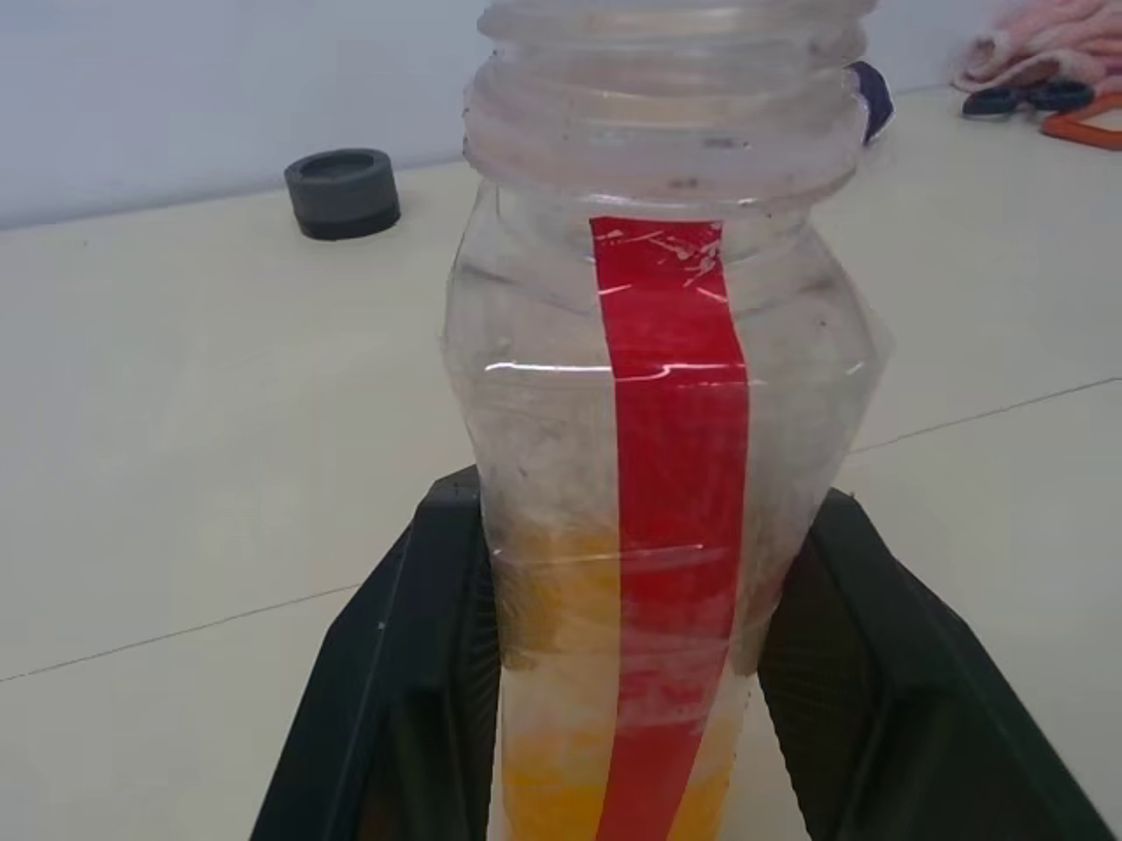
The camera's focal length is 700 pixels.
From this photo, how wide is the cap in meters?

0.06 meters

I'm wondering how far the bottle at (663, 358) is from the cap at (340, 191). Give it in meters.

0.42 meters

